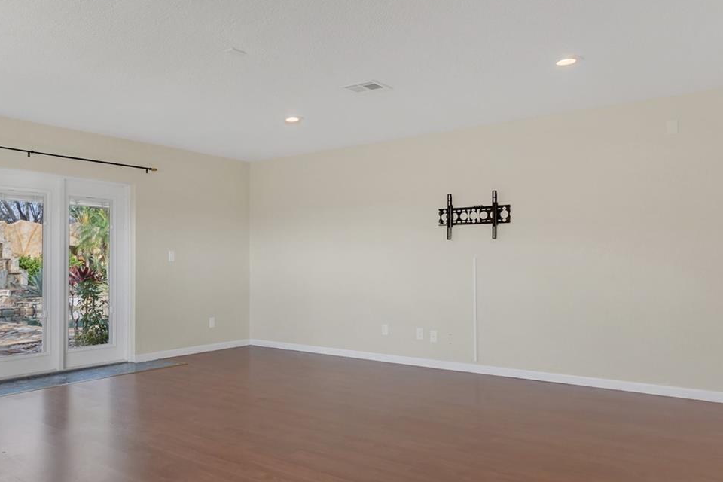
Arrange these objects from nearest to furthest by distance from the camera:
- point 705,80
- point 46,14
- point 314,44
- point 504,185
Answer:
point 46,14, point 314,44, point 705,80, point 504,185

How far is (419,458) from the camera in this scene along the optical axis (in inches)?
135

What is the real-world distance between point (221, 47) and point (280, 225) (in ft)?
13.9

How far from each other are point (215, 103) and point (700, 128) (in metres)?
4.27

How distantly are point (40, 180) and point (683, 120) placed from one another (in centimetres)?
623

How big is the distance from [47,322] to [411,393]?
3.93m

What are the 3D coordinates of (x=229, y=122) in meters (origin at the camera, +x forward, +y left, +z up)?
(5.73, 1.42, 1.25)

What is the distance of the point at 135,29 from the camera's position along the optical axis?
11.0ft

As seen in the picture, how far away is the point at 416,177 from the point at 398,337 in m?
1.93

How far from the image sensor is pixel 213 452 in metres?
3.37

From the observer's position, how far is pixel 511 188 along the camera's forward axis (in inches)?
240

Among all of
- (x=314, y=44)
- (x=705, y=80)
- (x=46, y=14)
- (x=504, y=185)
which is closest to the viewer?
(x=46, y=14)

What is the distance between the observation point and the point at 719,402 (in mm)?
5075

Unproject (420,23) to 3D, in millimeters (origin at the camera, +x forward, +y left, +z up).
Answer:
(3528, -340, 1339)

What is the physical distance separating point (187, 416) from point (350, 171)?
13.2ft

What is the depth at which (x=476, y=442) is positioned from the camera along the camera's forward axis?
379 centimetres

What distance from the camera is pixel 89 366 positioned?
5.95 metres

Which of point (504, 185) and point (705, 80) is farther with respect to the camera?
point (504, 185)

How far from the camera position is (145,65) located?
156 inches

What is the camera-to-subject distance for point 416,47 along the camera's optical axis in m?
3.90

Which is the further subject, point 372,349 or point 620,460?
point 372,349

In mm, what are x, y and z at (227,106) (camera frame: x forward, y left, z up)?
(5132, 1294, 1274)

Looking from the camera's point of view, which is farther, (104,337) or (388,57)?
(104,337)
